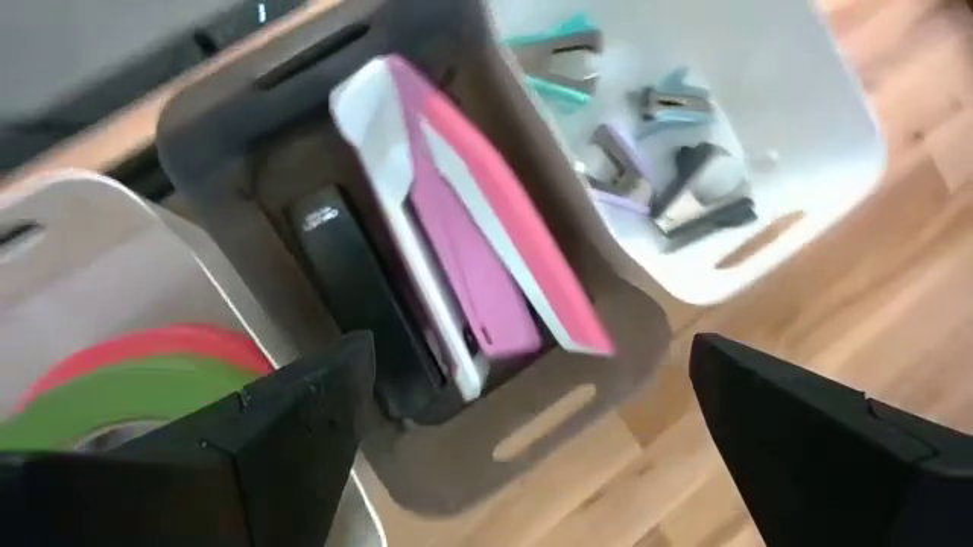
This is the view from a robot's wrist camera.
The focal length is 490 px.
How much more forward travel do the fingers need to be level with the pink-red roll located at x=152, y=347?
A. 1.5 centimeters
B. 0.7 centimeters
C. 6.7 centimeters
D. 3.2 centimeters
C

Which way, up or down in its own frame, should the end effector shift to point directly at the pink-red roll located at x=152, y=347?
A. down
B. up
A

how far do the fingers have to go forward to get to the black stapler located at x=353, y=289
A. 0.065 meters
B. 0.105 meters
B

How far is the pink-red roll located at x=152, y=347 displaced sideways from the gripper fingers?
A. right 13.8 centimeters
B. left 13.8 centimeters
B

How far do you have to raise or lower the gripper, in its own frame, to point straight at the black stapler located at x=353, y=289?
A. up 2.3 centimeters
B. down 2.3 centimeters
B

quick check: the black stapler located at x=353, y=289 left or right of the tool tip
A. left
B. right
A

